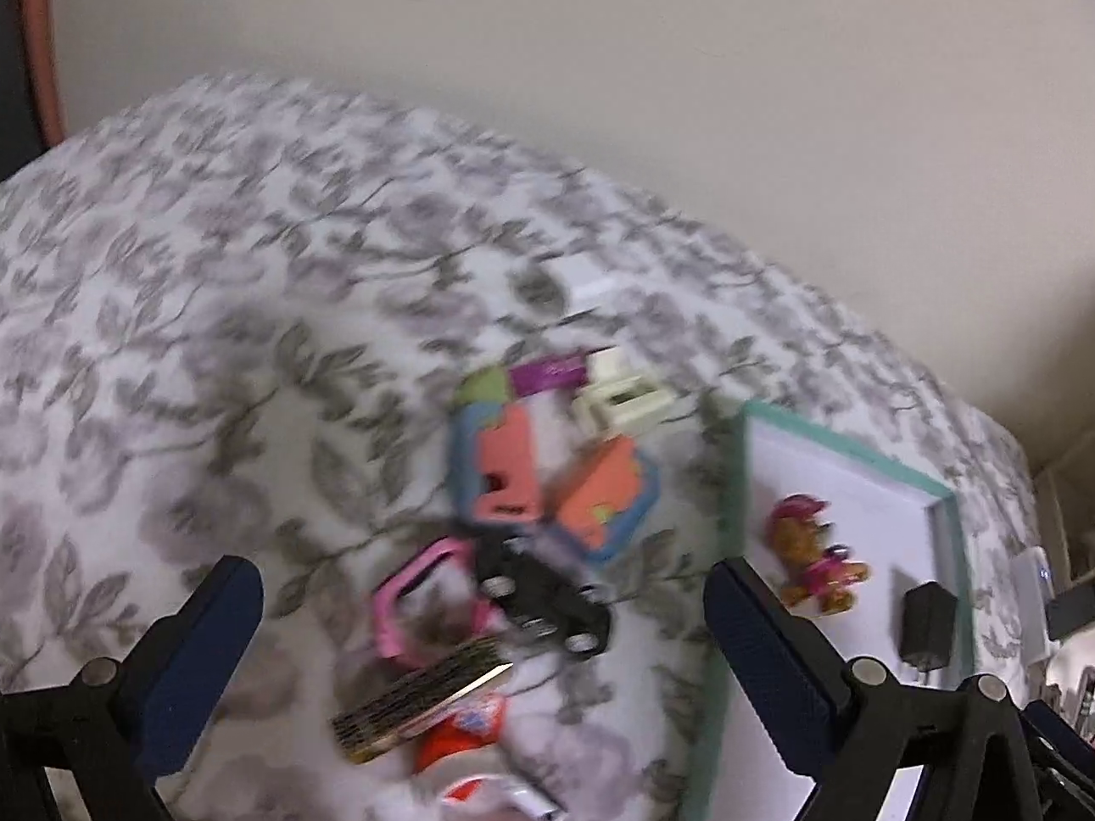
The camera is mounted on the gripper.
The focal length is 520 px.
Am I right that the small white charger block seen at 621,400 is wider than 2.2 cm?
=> Yes.
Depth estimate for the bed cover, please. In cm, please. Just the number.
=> 30.1
